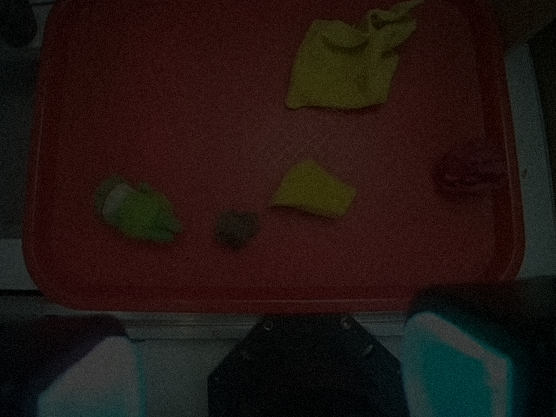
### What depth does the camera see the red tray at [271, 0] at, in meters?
0.308m

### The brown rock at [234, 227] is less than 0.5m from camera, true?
yes

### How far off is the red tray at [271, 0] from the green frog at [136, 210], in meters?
0.220m

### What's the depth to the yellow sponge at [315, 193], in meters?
0.266m

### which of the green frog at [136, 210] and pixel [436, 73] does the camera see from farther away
pixel [436, 73]

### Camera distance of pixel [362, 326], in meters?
0.268m

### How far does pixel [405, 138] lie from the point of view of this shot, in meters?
0.298m

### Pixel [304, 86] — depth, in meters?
0.290m

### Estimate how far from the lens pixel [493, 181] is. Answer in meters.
0.273m

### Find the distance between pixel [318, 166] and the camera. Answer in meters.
0.268m

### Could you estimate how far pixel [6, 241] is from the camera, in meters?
0.295m

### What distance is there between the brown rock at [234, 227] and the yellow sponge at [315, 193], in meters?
0.065m

